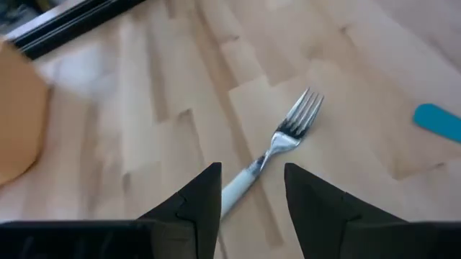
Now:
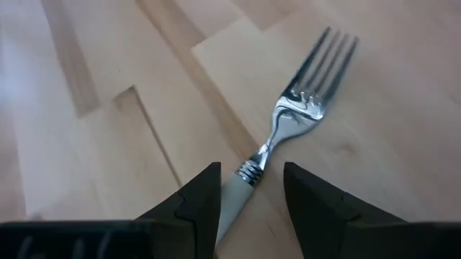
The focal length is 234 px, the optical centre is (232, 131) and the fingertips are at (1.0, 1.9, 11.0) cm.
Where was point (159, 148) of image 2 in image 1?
[197, 149]
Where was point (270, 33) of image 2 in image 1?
[276, 88]
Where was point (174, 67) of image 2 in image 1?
[215, 102]
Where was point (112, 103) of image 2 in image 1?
[176, 117]
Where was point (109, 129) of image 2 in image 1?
[171, 132]
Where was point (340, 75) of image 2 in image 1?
[312, 118]
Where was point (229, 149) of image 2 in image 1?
[238, 157]
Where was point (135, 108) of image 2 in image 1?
[187, 124]
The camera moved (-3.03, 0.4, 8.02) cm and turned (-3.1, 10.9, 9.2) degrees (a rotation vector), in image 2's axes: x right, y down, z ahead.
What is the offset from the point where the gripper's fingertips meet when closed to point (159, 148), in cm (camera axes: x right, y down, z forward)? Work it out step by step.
In image 1: (197, 149)
Lens distortion: small
Corrected for the turn = (197, 149) rotated by (3.1, -10.9, -9.2) degrees = (152, 146)
Disparity in x = 152 - 159 = -7 px, too small to triangulate
Estimated depth ~ 12.5 cm
Right of the camera = (x - centre x) * depth / focal length = (159 - 232) * 12.5 / 234 = -3.9 cm
Down from the camera = (y - centre y) * depth / focal length = (148 - 131) * 12.5 / 234 = 0.9 cm
Offset = (right, down, depth) - fingertips = (-3.9, 0.9, 12.5) - (1.0, 1.9, 11.0) = (-4.9, -1.0, 1.5) cm
Is that point where the fingertips would close? no
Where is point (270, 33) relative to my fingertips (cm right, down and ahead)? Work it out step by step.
In image 1: (276, 88)
Lens distortion: small
Corrected for the turn = (276, 88) rotated by (3.1, -10.9, -9.2) degrees = (223, 73)
Disparity in x = 223 - 270 = -47 px
Pixels from centre = 223 - 232 = -9 px
Depth = (focal length * move right - pixels from centre * move ahead) / disparity = (234 * (-3.03) - (-9) * 8.02) / (-47) = (-709.02 - (-72.18)) / (-47) = -636.84 / (-47) = 13.5 cm
Right of the camera = (x - centre x) * depth / focal length = (270 - 232) * 13.5 / 234 = 2.2 cm
Down from the camera = (y - centre y) * depth / focal length = (33 - 131) * 13.5 / 234 = -5.7 cm
Offset = (right, down, depth) - fingertips = (2.2, -5.7, 13.5) - (1.0, 1.9, 11.0) = (1.2, -7.6, 2.5) cm
Is that point where the fingertips would close? no
